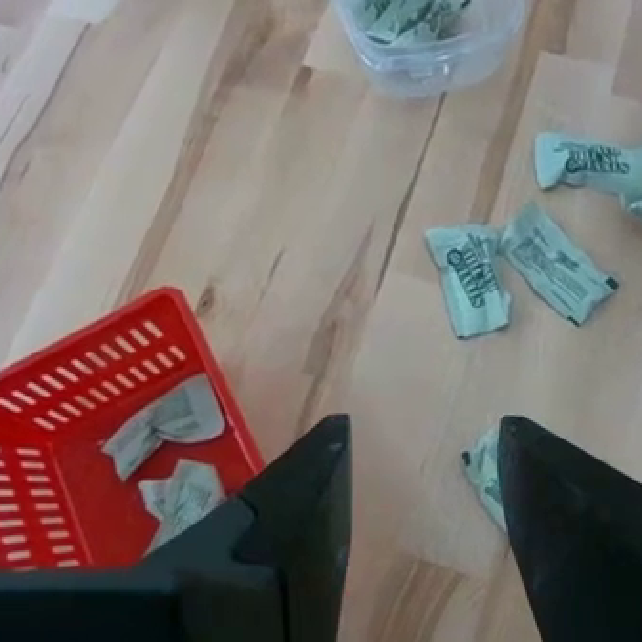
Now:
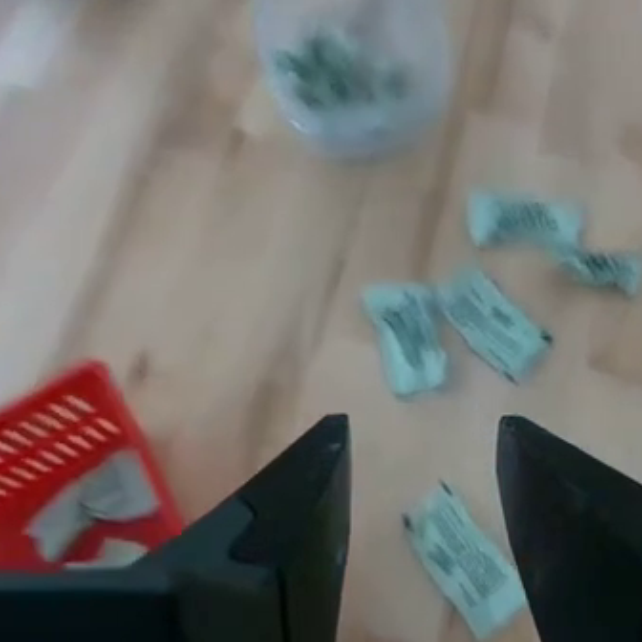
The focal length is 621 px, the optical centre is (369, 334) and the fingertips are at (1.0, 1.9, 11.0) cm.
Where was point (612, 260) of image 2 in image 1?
out of view
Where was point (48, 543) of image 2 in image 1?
[120, 462]
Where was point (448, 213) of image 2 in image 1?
[514, 154]
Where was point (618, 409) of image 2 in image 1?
out of view
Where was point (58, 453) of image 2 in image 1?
[129, 377]
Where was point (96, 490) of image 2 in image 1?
[167, 413]
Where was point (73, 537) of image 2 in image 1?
[144, 457]
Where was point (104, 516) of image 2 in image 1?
[173, 439]
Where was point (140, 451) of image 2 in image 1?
[209, 377]
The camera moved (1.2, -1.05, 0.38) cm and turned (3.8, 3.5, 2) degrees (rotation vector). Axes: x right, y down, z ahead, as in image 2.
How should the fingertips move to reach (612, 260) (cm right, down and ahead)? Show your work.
In image 1: out of view, so can't triangulate
Depth by eye ≈ 31.3 cm
Right of the camera = (x − centre x) × depth / focal length = (612 − 369) × 31.3 / 621 = 12.2 cm
Down from the camera = (y − centre y) × depth / focal length = (260 − 334) × 31.3 / 621 = -3.7 cm
Offset = (right, down, depth) − fingertips = (12.2, -3.7, 31.3) − (1.0, 1.9, 11.0) = (11.2, -5.6, 20.3) cm
Between the fingers? no
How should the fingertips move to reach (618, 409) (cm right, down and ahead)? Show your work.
In image 1: out of view, so can't triangulate
Depth by eye ≈ 29.5 cm
Right of the camera = (x − centre x) × depth / focal length = (618 − 369) × 29.5 / 621 = 11.8 cm
Down from the camera = (y − centre y) × depth / focal length = (409 − 334) × 29.5 / 621 = 3.6 cm
Offset = (right, down, depth) − fingertips = (11.8, 3.6, 29.5) − (1.0, 1.9, 11.0) = (10.8, 1.7, 18.5) cm
Between the fingers? no
